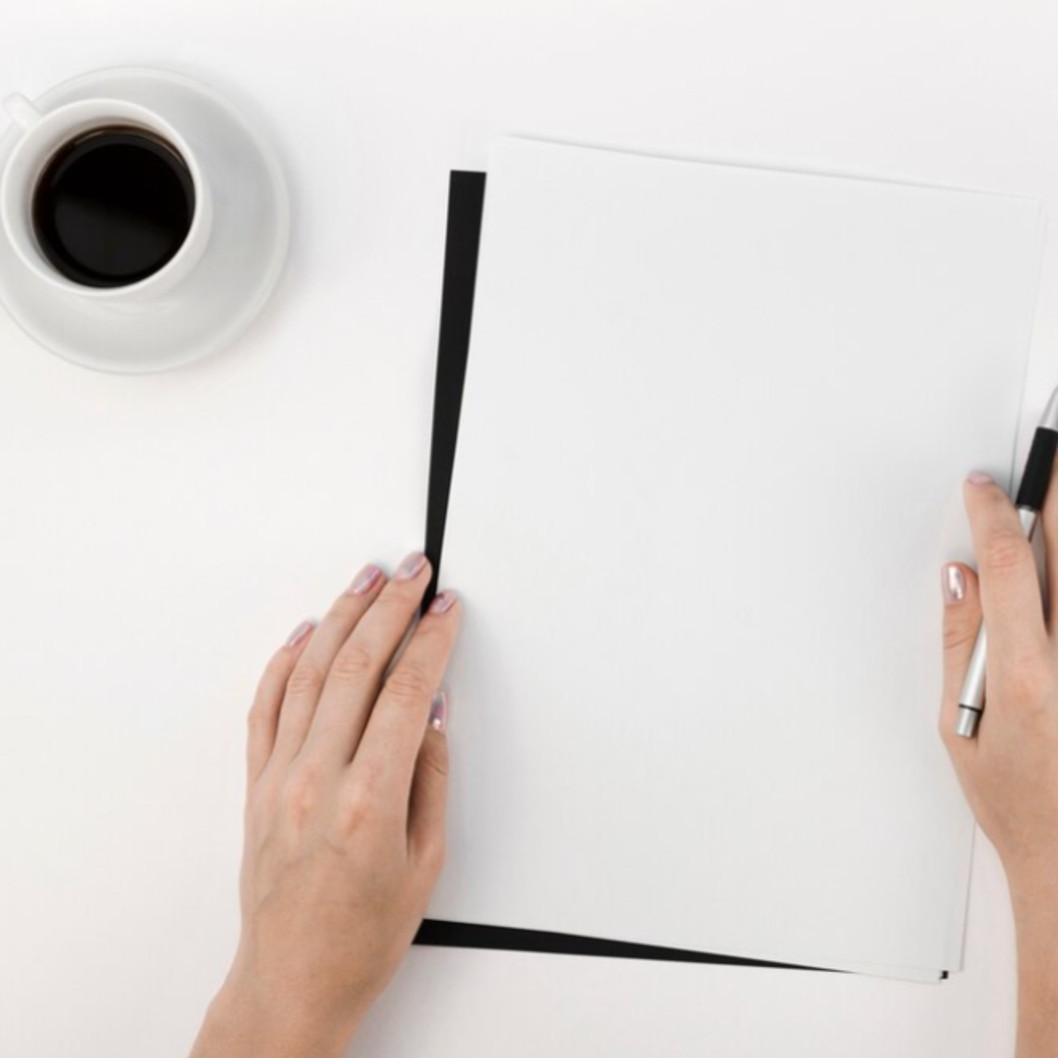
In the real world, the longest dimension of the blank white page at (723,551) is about thirty centimetres.
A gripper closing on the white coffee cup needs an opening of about seven centimetres.
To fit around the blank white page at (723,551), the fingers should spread twenty centimetres.
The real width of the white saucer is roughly twelve centimetres.
